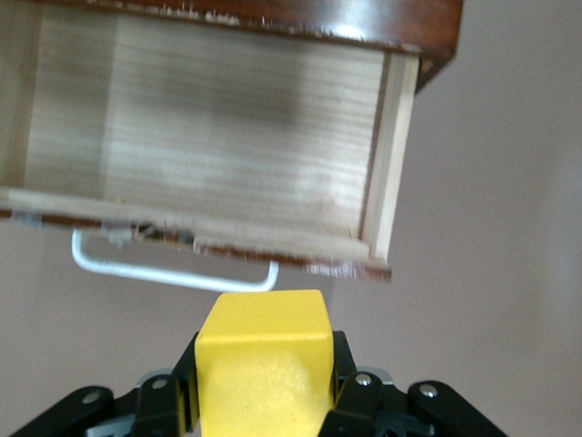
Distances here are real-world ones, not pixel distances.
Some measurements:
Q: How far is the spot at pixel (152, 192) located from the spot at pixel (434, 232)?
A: Approximately 32.3 cm
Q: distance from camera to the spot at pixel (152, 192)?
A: Approximately 30.2 cm
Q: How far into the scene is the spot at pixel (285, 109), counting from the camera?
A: Approximately 30.1 cm
